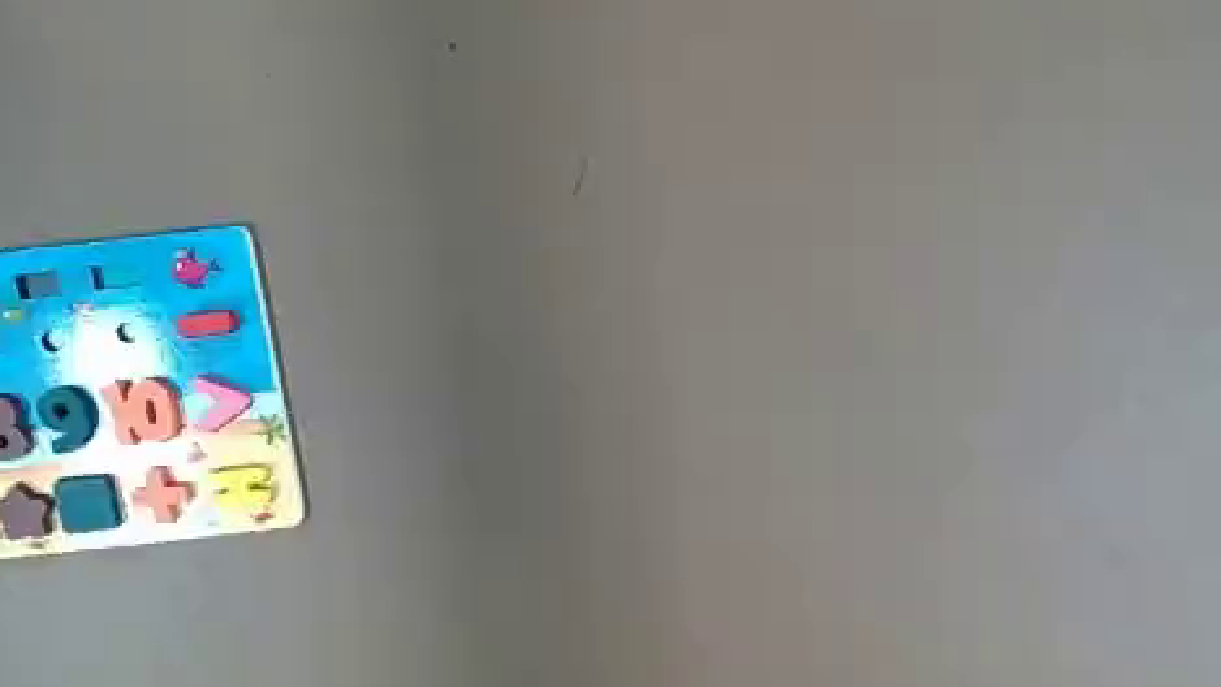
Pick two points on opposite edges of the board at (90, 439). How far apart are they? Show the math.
Actual size ~ 18.0 cm
Edges: (69, 245), (102, 547)
Size in pixels = sqrt((102 - 69)**2 + (547 - 245)**2) = 304 px
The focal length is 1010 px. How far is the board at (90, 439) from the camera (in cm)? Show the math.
Distance = focal length * actual size / size in pixels = 1010 * 18.0 / 304 = 59.8 cm
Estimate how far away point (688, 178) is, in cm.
56.5
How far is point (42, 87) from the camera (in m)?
0.56
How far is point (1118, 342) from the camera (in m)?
0.58
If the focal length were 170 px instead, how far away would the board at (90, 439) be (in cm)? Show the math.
Distance = focal length * actual size / size in pixels = 170 * 18.0 / 304 = 10.1 cm
